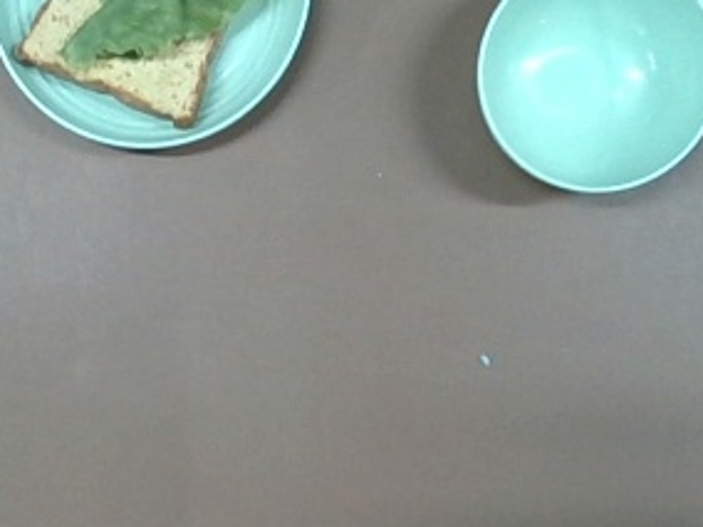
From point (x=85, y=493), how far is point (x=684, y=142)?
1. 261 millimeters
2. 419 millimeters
2
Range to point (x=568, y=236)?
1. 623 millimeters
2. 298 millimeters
1
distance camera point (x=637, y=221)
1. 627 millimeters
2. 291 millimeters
1
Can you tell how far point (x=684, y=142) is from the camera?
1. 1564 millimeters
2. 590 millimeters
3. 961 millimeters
2
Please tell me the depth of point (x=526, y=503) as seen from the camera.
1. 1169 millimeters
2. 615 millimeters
2
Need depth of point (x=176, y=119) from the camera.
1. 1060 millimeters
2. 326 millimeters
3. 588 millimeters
3
